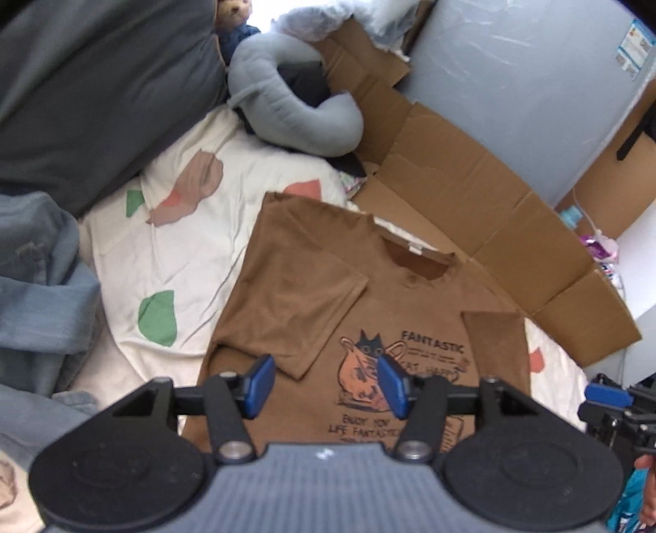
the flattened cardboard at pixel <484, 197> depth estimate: 21.2 inches.
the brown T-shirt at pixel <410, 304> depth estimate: 17.7 inches.
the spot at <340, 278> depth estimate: 16.6 inches.
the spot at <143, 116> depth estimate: 12.5 inches.
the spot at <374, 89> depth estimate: 20.3 inches.
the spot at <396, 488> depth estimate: 1.9 inches.
